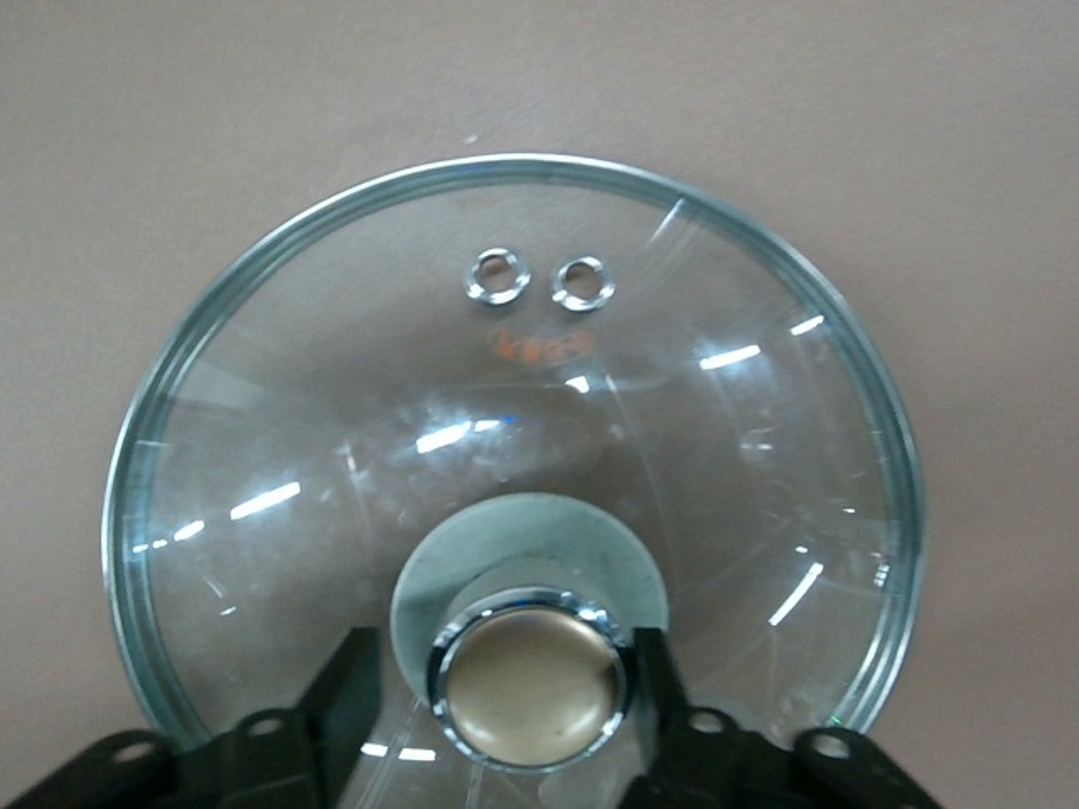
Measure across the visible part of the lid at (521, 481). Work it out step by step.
Physical size ≈ 24.0 cm
Edges: (110, 481), (919, 481)
Size in pixels = 919 − 110 = 809 px
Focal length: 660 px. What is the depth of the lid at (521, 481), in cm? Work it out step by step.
Depth = focal length × physical size ÷ size in pixels = 660 × 24.0 ÷ 809 = 19.6 cm
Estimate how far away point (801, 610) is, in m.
0.207
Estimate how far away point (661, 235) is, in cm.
18.4
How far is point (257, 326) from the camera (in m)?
0.182
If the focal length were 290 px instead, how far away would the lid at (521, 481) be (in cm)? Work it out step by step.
Depth = focal length × physical size ÷ size in pixels = 290 × 24.0 ÷ 809 = 8.6 cm
